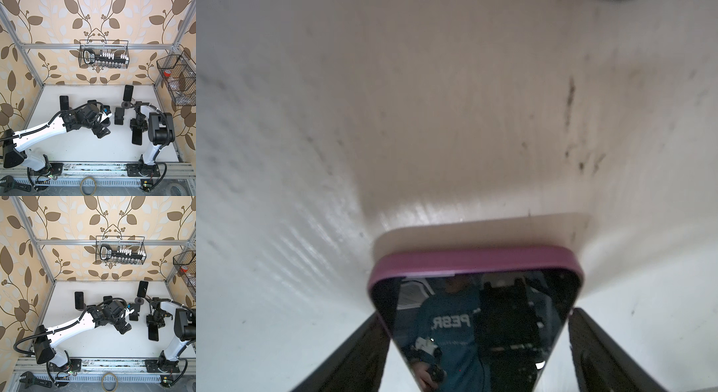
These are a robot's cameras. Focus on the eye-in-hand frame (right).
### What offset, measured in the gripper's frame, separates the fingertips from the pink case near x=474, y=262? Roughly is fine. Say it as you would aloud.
zero centimetres left, then four centimetres up, then one centimetre back

